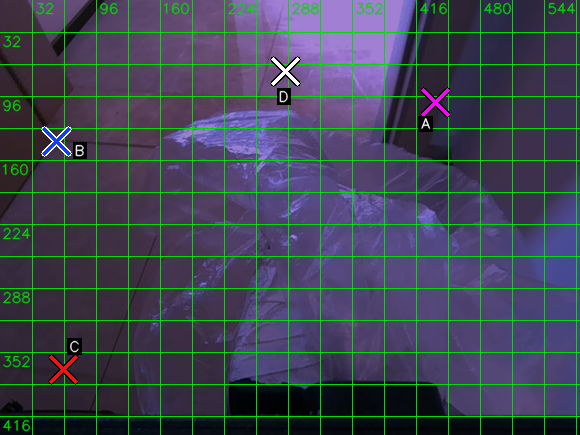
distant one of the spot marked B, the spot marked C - The spot marked B.
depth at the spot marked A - 34.5 inches.
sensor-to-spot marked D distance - 51.5 inches.
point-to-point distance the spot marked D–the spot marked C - 41.4 inches.
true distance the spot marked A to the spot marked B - 40.3 inches.
